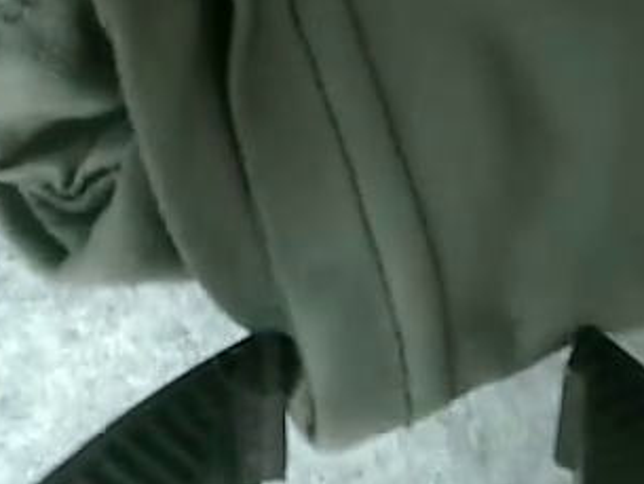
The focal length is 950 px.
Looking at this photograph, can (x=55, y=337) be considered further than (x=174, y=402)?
Yes

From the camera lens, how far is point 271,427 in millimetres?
123

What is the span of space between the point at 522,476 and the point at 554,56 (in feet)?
0.332

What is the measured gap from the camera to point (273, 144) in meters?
0.107

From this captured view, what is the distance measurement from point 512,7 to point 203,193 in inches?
1.64

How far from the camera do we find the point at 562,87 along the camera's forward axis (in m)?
0.115

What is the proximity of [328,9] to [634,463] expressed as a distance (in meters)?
0.059

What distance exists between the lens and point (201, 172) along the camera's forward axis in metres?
0.107

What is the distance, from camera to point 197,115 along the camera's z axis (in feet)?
0.343

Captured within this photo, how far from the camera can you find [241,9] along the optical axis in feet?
0.330

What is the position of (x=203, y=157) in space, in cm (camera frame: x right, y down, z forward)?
(-1.3, -0.9, 10.7)

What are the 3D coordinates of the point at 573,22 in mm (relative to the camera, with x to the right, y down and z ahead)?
(30, -26, 112)

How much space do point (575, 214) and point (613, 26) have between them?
2.4 centimetres

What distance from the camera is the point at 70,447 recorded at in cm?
17.6

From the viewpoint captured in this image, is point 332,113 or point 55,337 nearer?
point 332,113

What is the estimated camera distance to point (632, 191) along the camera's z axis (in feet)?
0.406

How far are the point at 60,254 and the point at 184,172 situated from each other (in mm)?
33

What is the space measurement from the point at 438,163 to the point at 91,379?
0.084 m

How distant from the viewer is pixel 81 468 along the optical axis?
104 millimetres

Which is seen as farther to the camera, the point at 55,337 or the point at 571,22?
the point at 55,337

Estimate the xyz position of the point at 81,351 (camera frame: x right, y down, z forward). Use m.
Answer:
(-0.041, 0.019, 0.164)
